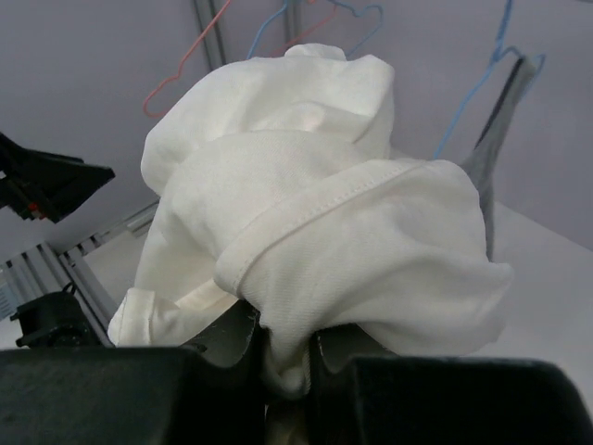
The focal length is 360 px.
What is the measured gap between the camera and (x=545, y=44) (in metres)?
0.548

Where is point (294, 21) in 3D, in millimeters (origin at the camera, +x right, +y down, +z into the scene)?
(-6, -503, 890)

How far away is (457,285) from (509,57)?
0.656 metres

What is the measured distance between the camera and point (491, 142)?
47.9cm

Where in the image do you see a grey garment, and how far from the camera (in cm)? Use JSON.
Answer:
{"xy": [491, 158], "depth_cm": 50.8}

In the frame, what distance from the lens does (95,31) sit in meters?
0.628

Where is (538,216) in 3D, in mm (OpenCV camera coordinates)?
(487, -18, 722)

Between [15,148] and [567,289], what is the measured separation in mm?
817

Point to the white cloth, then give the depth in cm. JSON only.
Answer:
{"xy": [306, 204], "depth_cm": 8.7}

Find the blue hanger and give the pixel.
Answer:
(467,100)

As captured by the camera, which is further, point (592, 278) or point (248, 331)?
point (592, 278)

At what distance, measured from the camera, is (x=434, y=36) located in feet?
2.185

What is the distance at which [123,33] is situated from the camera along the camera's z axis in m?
0.660

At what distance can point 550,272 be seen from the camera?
2.149ft

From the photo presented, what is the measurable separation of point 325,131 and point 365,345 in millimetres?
65

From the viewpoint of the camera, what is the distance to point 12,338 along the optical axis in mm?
611

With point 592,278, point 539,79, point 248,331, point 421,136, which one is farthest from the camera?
point 421,136

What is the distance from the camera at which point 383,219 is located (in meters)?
0.089

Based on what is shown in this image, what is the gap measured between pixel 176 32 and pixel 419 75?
1.638 ft

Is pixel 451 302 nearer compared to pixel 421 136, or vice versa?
pixel 451 302
